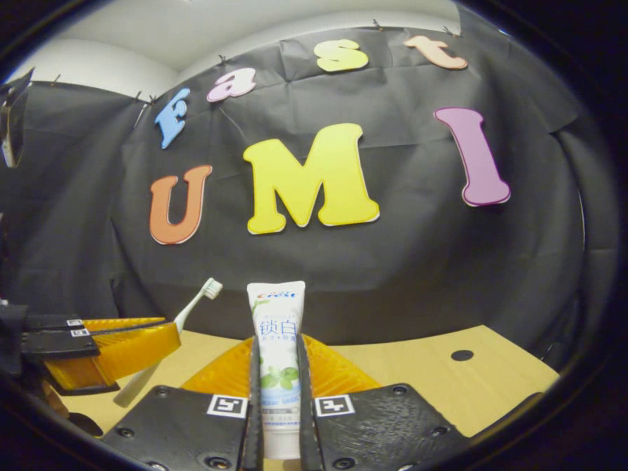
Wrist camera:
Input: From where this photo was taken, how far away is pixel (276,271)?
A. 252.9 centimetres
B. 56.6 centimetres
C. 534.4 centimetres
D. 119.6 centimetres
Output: B
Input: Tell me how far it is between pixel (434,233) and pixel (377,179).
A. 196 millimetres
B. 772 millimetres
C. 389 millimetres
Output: A
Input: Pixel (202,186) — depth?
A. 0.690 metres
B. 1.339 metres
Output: A
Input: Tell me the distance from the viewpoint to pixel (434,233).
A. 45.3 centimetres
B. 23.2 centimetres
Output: A
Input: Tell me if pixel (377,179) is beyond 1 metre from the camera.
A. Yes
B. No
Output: B
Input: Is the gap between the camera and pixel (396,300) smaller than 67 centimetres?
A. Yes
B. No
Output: A
